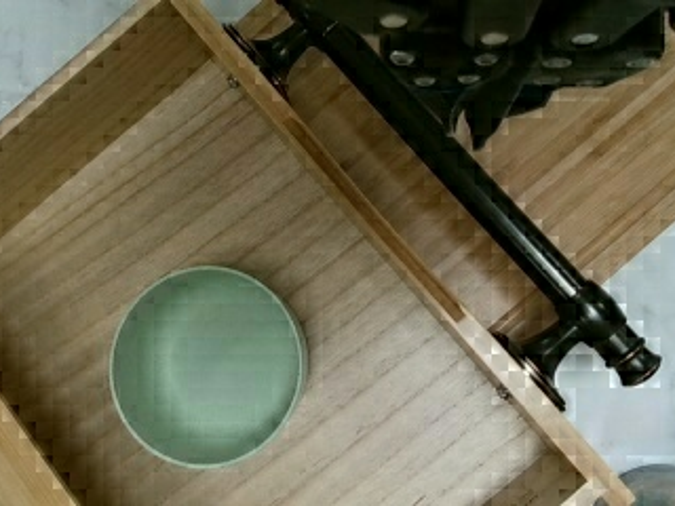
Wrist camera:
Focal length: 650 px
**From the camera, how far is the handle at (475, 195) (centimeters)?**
36.1 cm

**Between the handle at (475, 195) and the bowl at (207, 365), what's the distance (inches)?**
7.9 in

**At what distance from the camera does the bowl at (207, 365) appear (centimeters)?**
42.0 cm

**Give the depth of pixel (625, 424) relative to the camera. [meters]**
0.430 m

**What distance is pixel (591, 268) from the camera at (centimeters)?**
42.2 cm

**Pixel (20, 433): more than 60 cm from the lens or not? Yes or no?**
no

